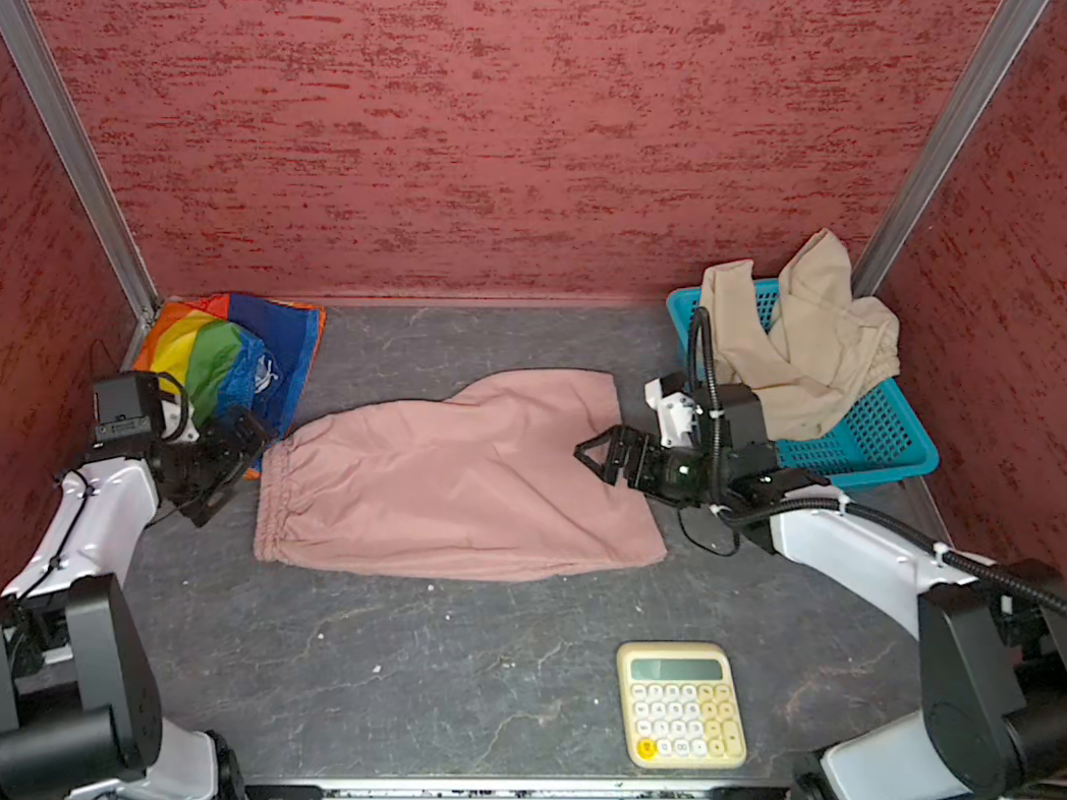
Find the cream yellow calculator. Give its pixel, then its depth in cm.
(679, 701), 82.1 cm
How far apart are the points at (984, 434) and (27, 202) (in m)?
1.28
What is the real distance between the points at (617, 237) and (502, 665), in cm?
67.1
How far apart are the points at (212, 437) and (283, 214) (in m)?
0.45
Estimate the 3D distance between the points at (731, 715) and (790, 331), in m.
0.58
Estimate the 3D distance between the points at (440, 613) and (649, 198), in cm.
67.7
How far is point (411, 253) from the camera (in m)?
1.21
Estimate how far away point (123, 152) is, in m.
1.06
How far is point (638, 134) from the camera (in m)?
1.03
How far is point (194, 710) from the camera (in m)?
0.83
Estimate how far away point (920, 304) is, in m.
1.12
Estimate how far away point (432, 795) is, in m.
0.78
